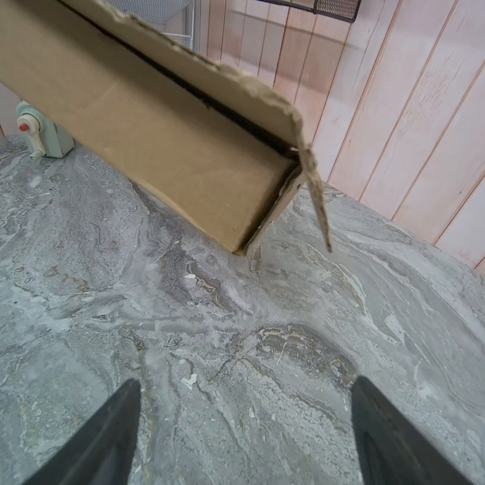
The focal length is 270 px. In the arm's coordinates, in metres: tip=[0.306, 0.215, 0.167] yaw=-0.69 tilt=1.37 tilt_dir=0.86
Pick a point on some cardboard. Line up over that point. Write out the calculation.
Cardboard: pixel (133, 102)
Spot straight below the gripper: below the image
Error right in the image ≈ -0.057 m
Error up in the image ≈ 0.084 m
Image right, in the arm's axes = (cos(yaw), sin(yaw)) = (cos(-0.69), sin(-0.69)) = (0.771, -0.637)
Image up, in the arm's axes = (-sin(yaw), cos(yaw)) = (0.637, 0.771)
Move = error right × image right + error up × image up = -0.057 × (0.771, -0.637) + 0.084 × (0.637, 0.771) = (0.010, 0.101) m
New position = tip + move = (0.306, 0.215) + (0.010, 0.101) = (0.316, 0.316) m
Length of the move = √(0.010² + 0.101²) = 0.101 m
Lined up before moving (within 0.02 m)? 0.101 ≥ 0.02, so no
